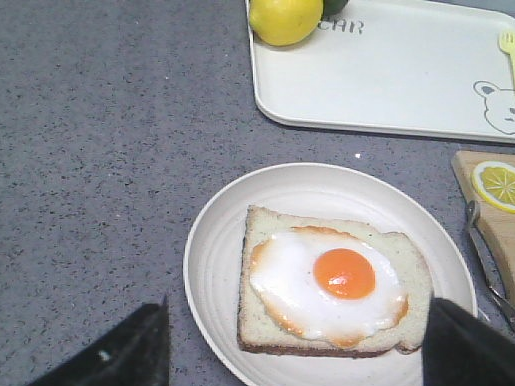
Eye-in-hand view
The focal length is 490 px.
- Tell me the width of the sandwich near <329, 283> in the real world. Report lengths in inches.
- 5.2in or so.
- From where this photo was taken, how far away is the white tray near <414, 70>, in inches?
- About 21.7in from the camera.
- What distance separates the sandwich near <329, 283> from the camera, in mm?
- Its depth is about 316mm.
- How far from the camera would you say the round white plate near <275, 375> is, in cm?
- The depth is 29.4cm.
